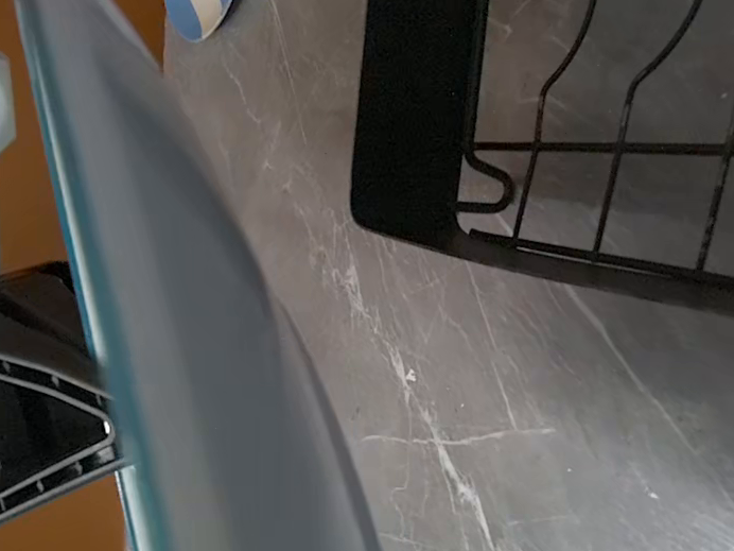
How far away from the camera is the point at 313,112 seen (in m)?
0.430

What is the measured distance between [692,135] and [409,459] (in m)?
0.197

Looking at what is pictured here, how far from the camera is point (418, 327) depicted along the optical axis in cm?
34.9

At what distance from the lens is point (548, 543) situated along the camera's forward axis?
0.278 m

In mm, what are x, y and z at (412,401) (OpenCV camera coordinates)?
(23, 59, 352)

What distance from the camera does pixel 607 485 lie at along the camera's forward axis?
0.256m

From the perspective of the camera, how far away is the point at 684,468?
23.1 cm

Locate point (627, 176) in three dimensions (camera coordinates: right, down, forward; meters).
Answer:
(0.090, -0.031, 0.249)

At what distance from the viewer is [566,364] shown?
27.2 cm

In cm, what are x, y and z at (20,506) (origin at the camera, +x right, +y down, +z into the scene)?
(-10.5, 6.6, 21.5)

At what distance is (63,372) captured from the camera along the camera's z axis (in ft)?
0.666

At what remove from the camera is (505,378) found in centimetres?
29.9

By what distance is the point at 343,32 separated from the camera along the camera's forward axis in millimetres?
405
